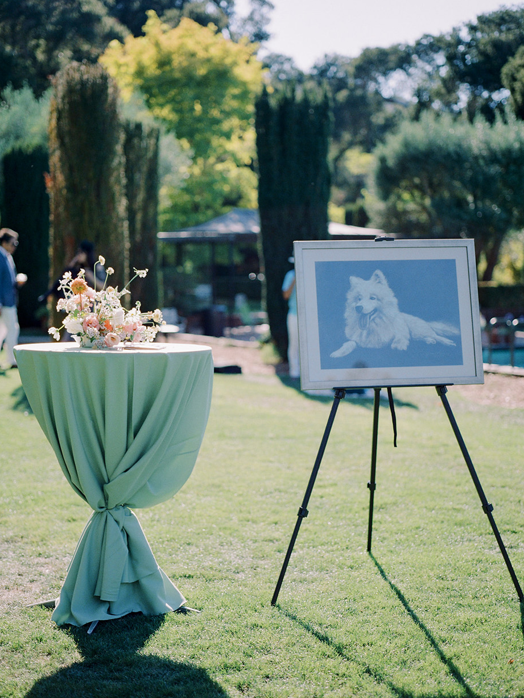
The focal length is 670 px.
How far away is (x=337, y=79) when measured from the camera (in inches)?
1786

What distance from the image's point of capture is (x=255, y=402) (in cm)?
922

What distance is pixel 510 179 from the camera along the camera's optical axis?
2405 cm

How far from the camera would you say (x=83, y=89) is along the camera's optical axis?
34.5 ft

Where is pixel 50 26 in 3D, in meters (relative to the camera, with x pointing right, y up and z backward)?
(-8.68, 13.23, -27.72)

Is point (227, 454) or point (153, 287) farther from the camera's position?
point (153, 287)

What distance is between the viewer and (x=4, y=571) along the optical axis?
3.95 metres

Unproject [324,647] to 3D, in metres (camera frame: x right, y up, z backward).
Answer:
(0.29, -1.41, -3.18)

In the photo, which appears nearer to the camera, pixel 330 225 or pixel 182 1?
pixel 330 225

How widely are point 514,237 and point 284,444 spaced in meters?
23.2

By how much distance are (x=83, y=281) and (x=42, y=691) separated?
2.01 meters

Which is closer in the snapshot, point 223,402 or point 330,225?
point 223,402

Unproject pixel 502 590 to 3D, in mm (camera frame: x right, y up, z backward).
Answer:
(1348, -1353, -3762)

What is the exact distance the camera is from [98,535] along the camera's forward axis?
3394 mm

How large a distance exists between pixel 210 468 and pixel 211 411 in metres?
2.43

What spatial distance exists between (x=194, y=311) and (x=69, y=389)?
52.9ft

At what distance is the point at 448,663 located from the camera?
10.0 ft

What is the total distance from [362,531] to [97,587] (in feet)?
6.45

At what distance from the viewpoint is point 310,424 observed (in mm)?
7992

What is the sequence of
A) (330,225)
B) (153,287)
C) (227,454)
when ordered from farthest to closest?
(330,225) → (153,287) → (227,454)

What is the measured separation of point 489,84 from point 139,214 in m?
22.4

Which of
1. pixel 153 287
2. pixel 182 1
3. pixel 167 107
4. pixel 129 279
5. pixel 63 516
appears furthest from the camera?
pixel 182 1

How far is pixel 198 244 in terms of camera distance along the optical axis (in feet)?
73.7
